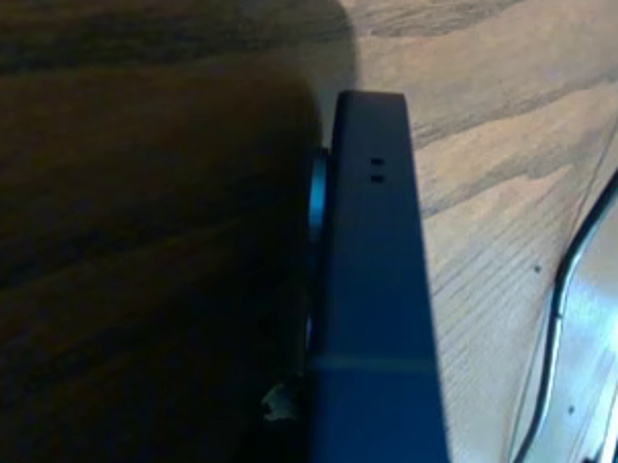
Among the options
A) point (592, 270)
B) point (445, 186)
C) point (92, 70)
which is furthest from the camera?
point (592, 270)

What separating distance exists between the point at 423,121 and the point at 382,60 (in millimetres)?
17

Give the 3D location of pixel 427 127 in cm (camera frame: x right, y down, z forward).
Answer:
(1.8, -1.6, 9.7)

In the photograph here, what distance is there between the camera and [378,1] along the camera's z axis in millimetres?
75

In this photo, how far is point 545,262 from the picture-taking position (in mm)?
186

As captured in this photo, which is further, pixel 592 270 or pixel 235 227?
pixel 592 270

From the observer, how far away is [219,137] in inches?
2.55

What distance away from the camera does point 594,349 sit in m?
0.33

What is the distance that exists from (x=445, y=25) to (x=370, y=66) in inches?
0.68

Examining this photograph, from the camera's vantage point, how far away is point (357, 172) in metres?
0.07

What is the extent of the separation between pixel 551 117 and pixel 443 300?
0.05 m

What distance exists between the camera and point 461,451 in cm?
19.3

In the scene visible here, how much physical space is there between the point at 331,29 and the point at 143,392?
0.04 meters

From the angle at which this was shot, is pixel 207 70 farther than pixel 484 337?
No

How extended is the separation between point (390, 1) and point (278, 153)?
0.077ft

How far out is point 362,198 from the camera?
0.06 metres

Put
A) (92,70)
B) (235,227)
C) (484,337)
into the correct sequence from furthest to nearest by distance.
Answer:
(484,337), (235,227), (92,70)

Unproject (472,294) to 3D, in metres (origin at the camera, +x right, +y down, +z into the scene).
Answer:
(0.036, 0.014, 0.145)

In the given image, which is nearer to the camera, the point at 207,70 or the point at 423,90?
the point at 207,70

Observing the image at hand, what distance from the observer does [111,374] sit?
6.7 centimetres

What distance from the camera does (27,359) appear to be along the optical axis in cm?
5.8

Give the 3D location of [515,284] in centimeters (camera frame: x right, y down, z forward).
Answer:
(5.4, 1.4, 17.0)

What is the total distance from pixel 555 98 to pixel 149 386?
10.5cm
